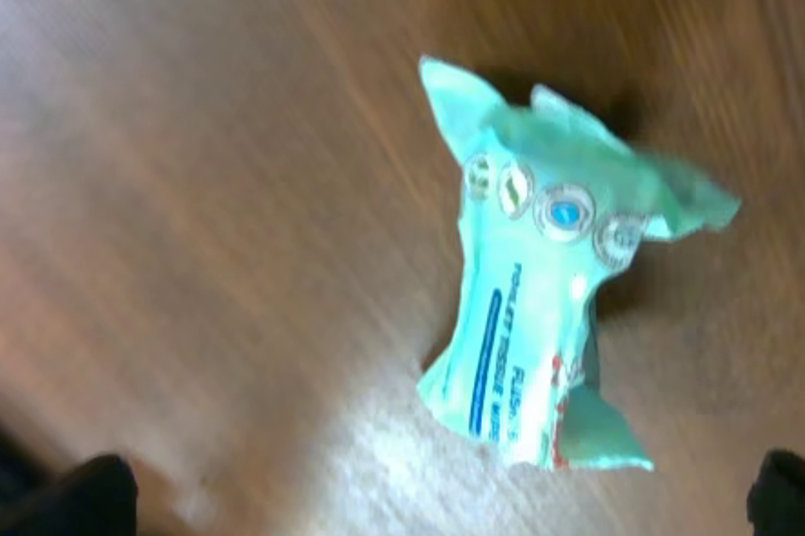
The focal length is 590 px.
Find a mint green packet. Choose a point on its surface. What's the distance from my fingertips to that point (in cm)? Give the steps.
Where the fingertips would meet: at (458, 486), depth ≈ 9.5 cm
Mint green packet: at (566, 197), depth ≈ 13.4 cm
Forward = object depth - fingertip depth = 13.4 - 9.5 = 3.9 cm
Right of the fingertips ≈ 2.4 cm
Down from the fingertips ≈ -5.2 cm
Total distance = sqrt(forward^2 + right^2 + down^2) = sqrt(3.9^2 + 2.4^2 + (-5.2)^2) = 6.9 cm
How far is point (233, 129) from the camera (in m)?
0.181
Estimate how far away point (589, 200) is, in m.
0.133
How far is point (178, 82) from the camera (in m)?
0.175
